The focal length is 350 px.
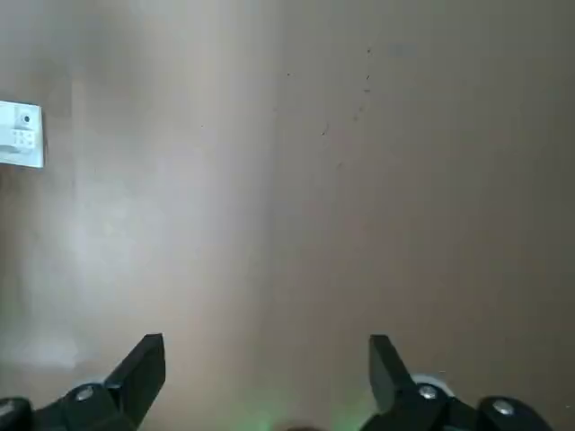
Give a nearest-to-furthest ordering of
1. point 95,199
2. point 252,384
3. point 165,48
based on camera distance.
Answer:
point 165,48, point 95,199, point 252,384

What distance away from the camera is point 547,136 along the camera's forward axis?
52.0cm

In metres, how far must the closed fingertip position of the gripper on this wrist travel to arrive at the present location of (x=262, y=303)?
0.46

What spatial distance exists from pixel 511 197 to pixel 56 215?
2.464 feet

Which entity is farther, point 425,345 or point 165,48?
point 425,345

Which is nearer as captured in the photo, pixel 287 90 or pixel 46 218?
pixel 287 90

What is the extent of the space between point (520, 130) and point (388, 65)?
8.80 inches

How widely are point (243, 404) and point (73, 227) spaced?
1.462ft

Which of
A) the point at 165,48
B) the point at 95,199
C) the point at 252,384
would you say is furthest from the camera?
the point at 252,384

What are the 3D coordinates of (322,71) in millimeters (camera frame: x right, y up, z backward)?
(51, 219, -520)

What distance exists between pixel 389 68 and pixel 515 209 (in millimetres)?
297

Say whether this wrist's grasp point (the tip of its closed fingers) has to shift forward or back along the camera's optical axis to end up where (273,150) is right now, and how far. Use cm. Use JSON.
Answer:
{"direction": "forward", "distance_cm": 39.3}

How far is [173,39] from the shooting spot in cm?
52.2

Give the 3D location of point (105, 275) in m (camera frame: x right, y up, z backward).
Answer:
(-0.323, -0.103, -0.610)

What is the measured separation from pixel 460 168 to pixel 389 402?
505 millimetres

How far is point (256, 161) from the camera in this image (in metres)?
0.55

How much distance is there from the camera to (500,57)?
0.50 m

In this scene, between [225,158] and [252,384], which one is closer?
[225,158]

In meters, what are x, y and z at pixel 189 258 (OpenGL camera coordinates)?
(-0.170, -0.070, -0.595)

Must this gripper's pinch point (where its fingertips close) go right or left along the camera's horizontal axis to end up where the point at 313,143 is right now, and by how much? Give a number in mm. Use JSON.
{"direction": "right", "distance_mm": 47}

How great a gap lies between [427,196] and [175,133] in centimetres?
41.1

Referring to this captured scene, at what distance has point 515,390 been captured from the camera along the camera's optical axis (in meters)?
0.61

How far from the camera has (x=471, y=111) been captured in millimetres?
519

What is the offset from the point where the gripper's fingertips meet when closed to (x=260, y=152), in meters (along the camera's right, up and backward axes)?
(-0.035, 0.157, -0.395)

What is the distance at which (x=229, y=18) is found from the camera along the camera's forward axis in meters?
0.51

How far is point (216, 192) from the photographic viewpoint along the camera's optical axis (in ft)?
1.86

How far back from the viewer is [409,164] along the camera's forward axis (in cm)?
54.1
